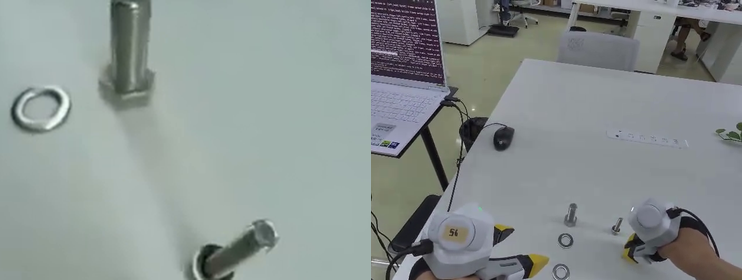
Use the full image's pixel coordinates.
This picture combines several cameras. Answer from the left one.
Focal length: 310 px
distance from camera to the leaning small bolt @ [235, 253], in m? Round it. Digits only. 0.10
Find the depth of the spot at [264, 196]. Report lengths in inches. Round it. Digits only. 6
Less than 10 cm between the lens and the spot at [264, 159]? no
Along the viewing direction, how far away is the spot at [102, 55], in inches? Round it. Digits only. 8
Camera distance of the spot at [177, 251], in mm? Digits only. 135
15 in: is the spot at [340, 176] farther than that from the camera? no
